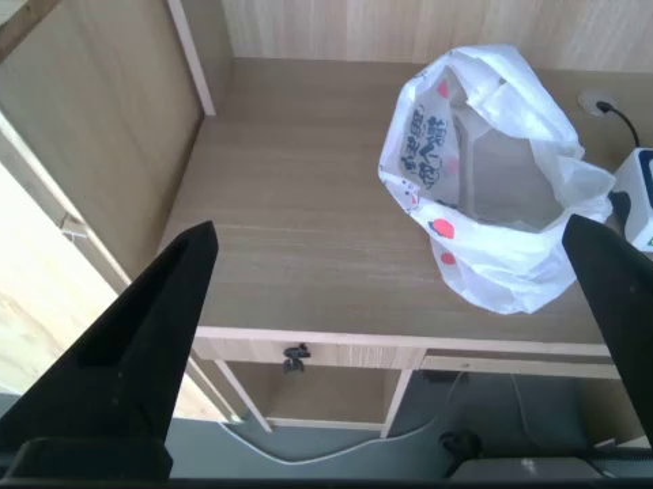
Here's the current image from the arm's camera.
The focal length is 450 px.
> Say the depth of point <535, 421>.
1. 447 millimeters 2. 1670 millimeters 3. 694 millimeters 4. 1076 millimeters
4. 1076 millimeters
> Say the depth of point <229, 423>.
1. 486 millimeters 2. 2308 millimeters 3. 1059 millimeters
3. 1059 millimeters
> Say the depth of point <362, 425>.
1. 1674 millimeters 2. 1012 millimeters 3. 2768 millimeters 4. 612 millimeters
2. 1012 millimeters
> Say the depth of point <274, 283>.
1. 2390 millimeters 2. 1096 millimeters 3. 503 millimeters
3. 503 millimeters
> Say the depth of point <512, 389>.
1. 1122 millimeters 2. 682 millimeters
1. 1122 millimeters
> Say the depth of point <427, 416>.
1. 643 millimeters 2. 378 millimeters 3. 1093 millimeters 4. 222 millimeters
3. 1093 millimeters
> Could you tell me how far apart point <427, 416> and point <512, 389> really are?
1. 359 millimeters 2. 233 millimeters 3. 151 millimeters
2. 233 millimeters
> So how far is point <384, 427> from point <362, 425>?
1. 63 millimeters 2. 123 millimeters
1. 63 millimeters
